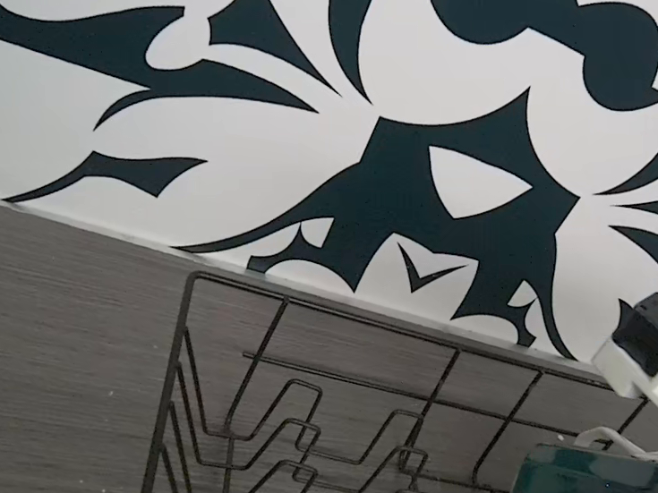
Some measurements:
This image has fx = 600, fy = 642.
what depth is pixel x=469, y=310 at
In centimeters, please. 69.5 cm, roughly.
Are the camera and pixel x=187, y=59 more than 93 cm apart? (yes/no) no
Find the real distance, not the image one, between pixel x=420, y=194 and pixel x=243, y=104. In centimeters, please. Roughly 18.9 cm in a straight line.
